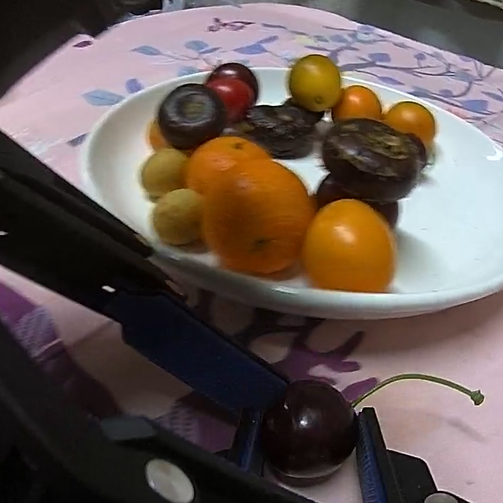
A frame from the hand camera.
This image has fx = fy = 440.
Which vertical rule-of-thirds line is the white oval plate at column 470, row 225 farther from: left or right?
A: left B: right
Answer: A
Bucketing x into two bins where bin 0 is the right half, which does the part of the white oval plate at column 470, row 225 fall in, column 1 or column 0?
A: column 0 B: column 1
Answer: A
